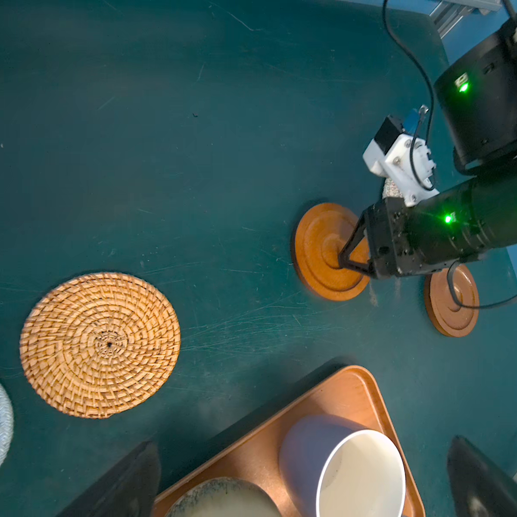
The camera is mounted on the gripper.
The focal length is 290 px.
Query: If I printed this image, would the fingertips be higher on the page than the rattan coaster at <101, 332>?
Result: No
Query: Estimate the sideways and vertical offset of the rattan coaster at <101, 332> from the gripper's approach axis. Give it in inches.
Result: Left: 6.2in, then down: 1.9in
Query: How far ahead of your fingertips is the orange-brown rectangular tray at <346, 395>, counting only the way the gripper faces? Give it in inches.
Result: 7.0in
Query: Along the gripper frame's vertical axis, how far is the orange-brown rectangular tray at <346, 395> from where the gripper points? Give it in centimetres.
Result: Down: 16.4cm
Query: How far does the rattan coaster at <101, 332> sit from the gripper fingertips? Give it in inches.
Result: 8.3in
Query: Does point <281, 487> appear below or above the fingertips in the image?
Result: Below
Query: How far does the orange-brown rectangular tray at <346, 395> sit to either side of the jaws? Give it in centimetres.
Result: Right: 5.3cm
